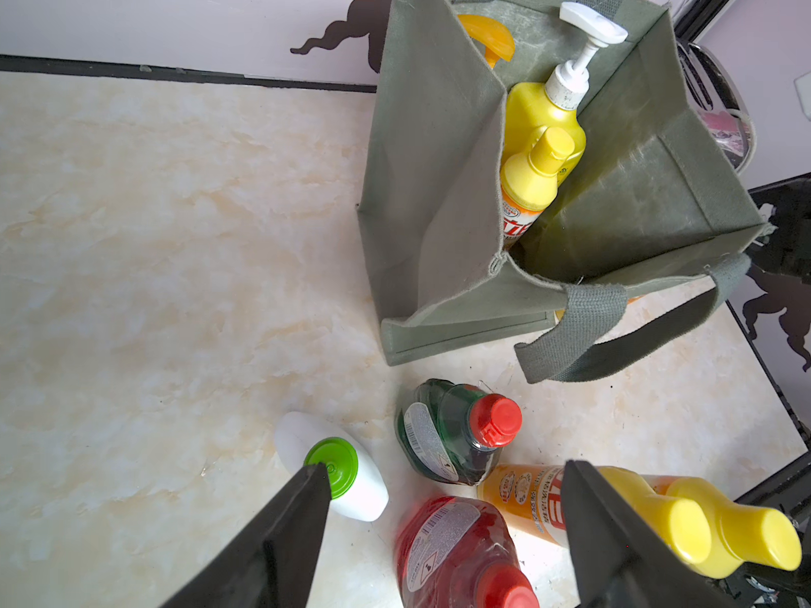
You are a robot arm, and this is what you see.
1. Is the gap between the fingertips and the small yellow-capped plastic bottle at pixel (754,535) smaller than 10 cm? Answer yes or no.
no
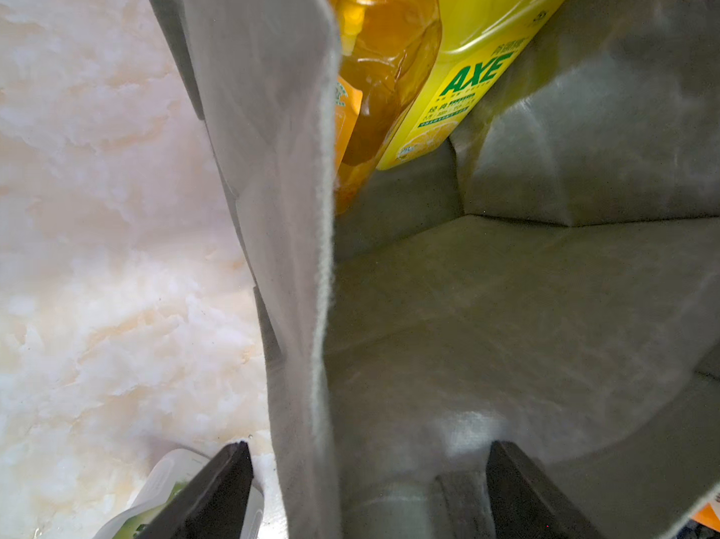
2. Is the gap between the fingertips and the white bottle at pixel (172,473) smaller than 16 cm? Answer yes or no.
no
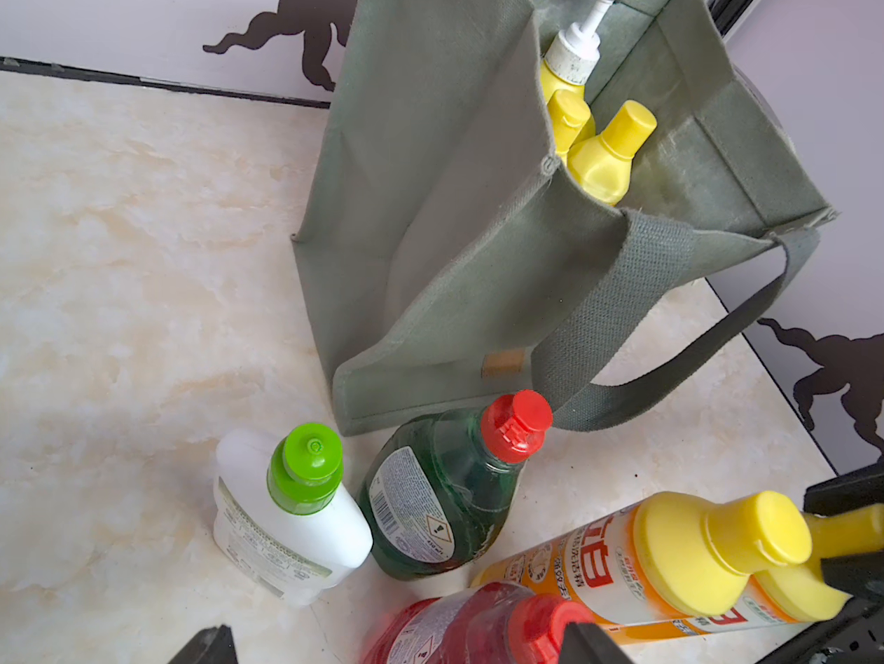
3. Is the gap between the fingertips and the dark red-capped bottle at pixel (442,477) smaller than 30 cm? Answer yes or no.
yes
